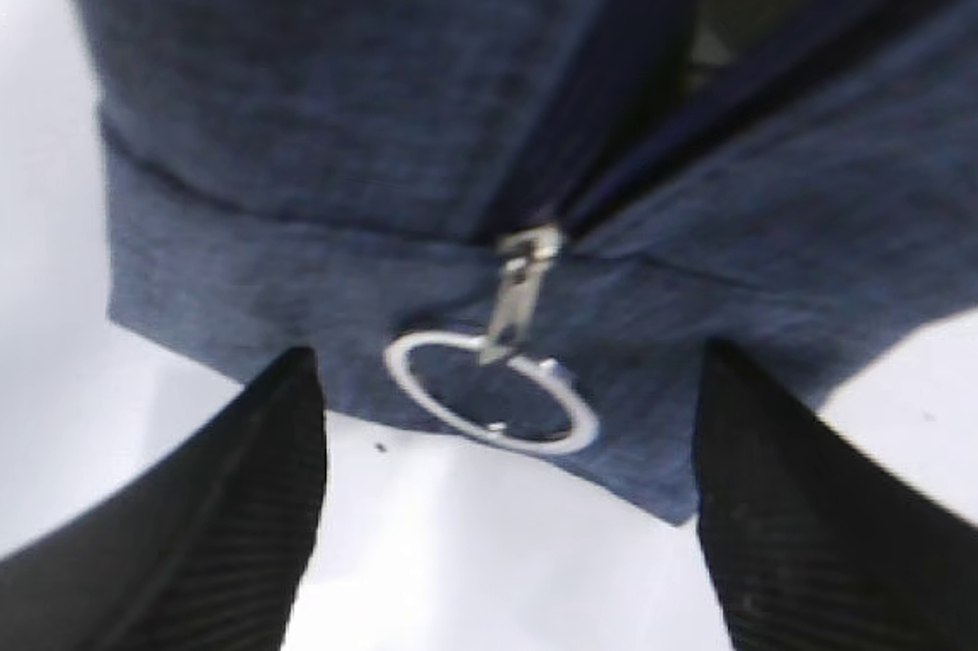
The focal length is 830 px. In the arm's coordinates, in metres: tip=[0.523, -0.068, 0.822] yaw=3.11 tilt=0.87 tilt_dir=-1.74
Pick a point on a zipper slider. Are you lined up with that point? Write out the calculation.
Zipper slider: at (529, 250)
Spot straight below the gripper: (454, 470)
Offset right in the image ≈ -0.002 m
Offset up in the image ≈ 0.011 m
Image right, in the arm's axes = (cos(yaw), sin(yaw)) = (cos(3.11), sin(3.11)) = (-1.000, 0.032)
Image up, in the arm's axes = (-sin(yaw), cos(yaw)) = (-0.032, -1.000)
Move = offset right × image right + offset up × image up = -0.002 × (-1.000, 0.032) + 0.011 × (-0.032, -1.000) = (0.002, -0.011) m
Goal = tip + move = (0.523, -0.068) + (0.002, -0.011) = (0.525, -0.079) m
Distance to move = √(0.002² + (-0.011)²) = 0.011 m
Lined up (within 0.02 m)? 0.011 < 0.02, so yes
